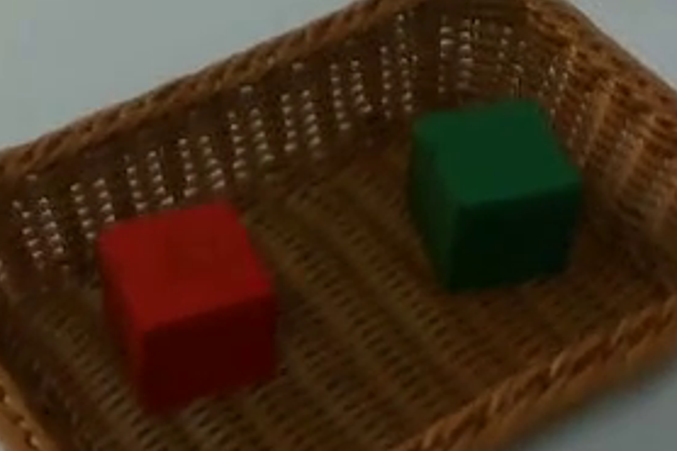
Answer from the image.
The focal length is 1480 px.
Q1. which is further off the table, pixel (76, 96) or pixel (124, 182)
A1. Pixel (124, 182).

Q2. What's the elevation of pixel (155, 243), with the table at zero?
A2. 2.5 inches.

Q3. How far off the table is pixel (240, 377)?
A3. 0.7 inches.

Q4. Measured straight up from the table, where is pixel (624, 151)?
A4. 1.5 inches.

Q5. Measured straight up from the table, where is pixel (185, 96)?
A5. 2.5 inches.

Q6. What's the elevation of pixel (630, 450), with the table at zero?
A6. 0.0 inches.

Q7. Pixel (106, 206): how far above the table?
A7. 1.3 inches.

